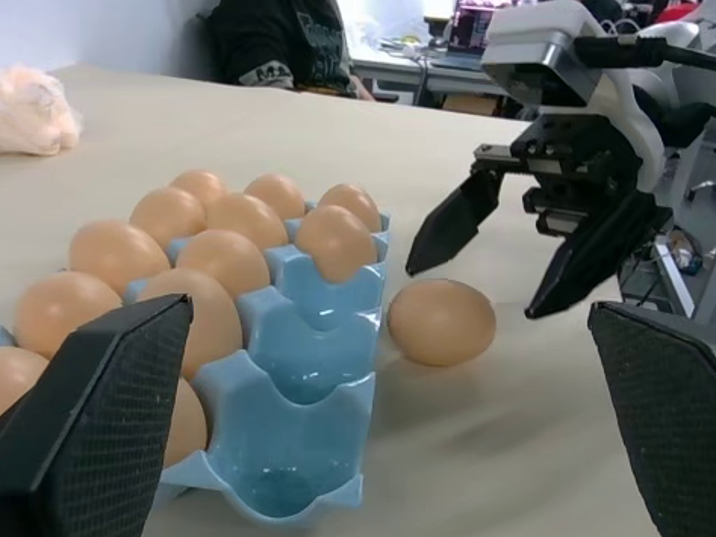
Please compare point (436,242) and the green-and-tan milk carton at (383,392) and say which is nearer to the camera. No green-and-tan milk carton visible
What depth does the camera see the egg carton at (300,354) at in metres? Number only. 0.234
